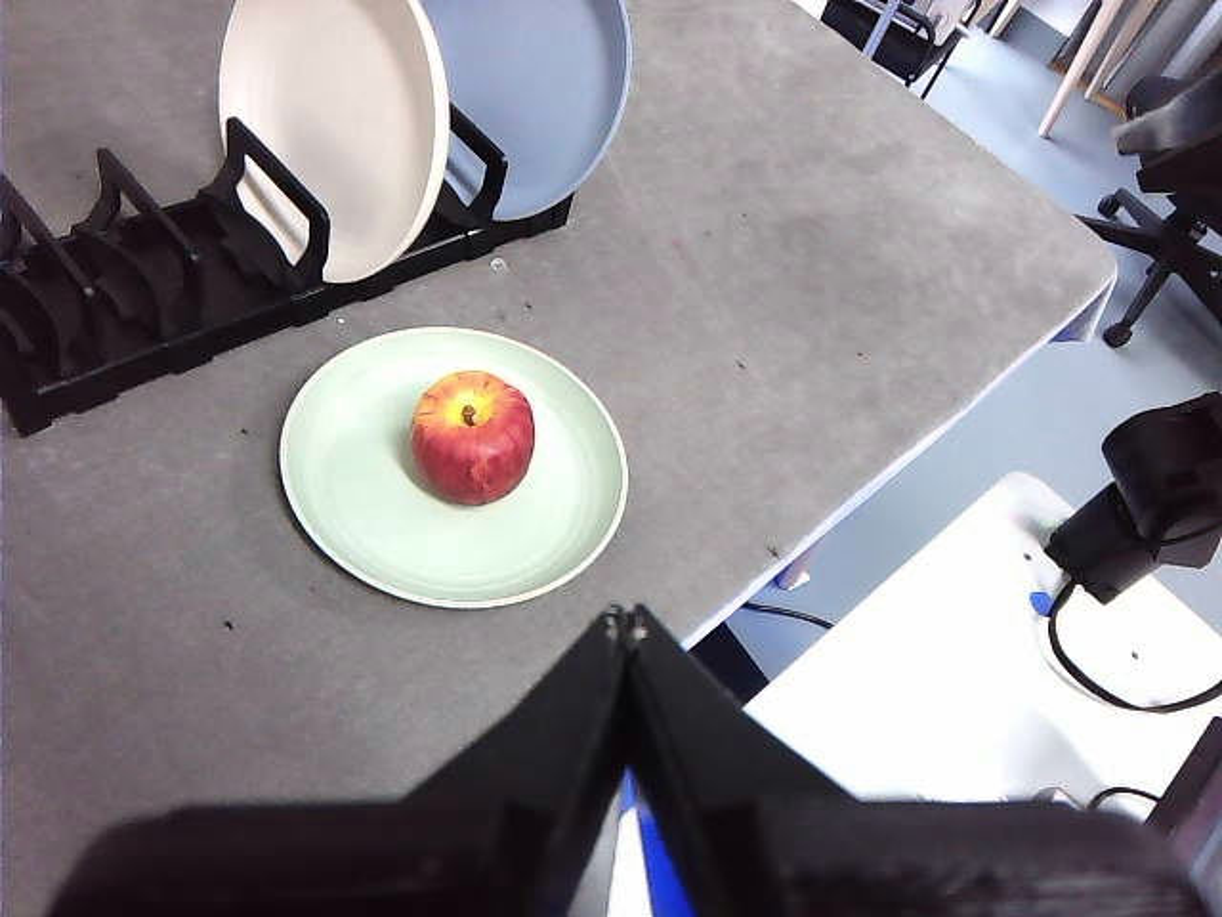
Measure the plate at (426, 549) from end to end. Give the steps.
Physical span: about 19.9 cm
Opposite edges: (281, 468), (625, 468)
Apparent span = 625 - 281 = 344 px
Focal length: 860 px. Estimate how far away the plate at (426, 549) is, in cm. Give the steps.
Depth = focal length * physical span / apparent span = 860 * 19.9 / 344 = 49.8 cm
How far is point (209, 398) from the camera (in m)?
0.512
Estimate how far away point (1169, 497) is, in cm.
50.9
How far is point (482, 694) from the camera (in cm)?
45.6
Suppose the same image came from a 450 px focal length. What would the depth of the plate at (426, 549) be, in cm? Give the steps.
Depth = focal length * physical span / apparent span = 450 * 19.9 / 344 = 26.0 cm
